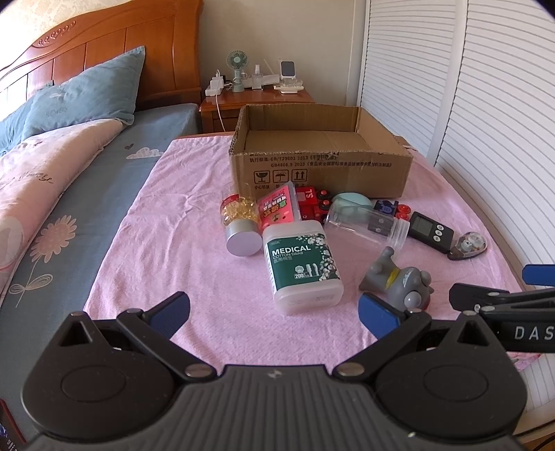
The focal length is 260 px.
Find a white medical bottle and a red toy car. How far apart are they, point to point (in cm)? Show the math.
White medical bottle: pixel (305, 279), depth: about 22.0 cm
Red toy car: pixel (315, 204), depth: about 31.8 cm
Difference in the image plane: about 7.9 cm
Depth difference = 31.8 - 22.0 = 9.8 cm
Distance = sqrt(difference in the image plane^2 + depth difference^2) = sqrt(7.9^2 + 9.8^2) = 12.6 cm
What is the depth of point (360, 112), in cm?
49.4
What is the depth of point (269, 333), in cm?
22.4
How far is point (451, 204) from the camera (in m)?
0.360
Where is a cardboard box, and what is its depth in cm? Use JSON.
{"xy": [340, 159], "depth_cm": 31.7}
